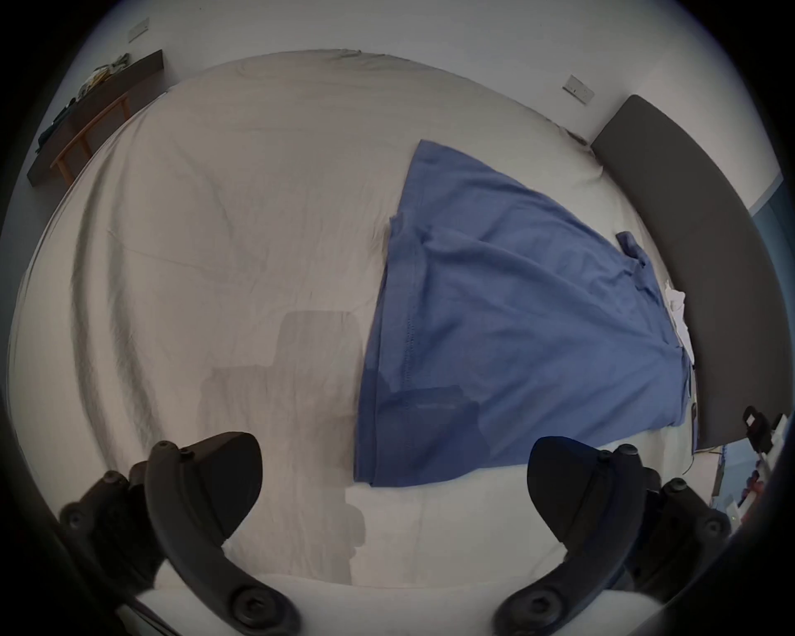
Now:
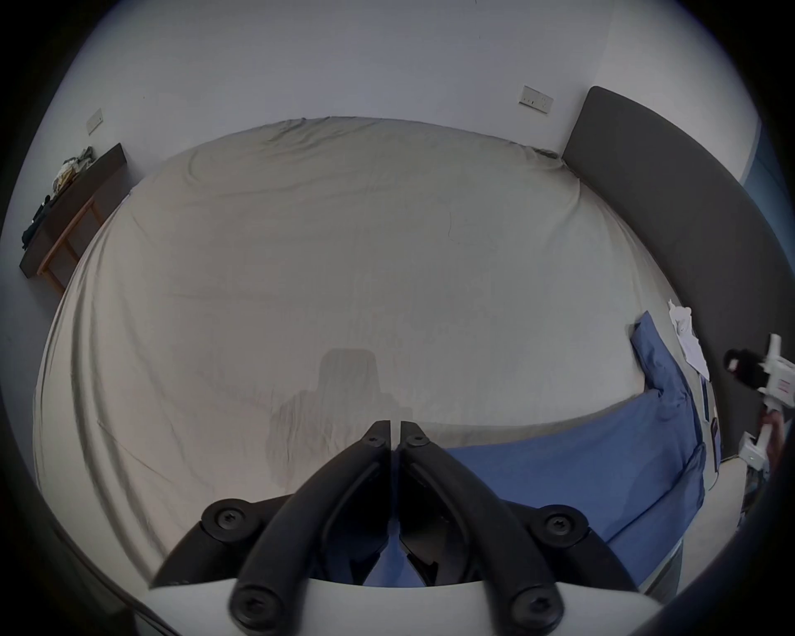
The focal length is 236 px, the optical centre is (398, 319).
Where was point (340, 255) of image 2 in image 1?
[421, 132]
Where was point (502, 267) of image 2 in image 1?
[545, 185]
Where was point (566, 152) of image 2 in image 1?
[595, 142]
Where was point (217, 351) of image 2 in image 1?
[300, 163]
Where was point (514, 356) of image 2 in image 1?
[560, 239]
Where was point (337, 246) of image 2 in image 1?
[418, 127]
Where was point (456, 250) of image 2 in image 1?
[511, 161]
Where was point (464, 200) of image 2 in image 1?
[513, 137]
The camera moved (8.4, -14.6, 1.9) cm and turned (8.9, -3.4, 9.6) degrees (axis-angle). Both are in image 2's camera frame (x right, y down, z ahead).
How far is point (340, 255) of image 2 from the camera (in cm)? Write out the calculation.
In image 1: (421, 132)
Lens distortion: too large to triangulate
Estimated depth ≈ 29.0 cm
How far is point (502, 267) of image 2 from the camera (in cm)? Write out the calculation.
In image 1: (545, 185)
Lens distortion: too large to triangulate
Estimated depth ≈ 31.3 cm
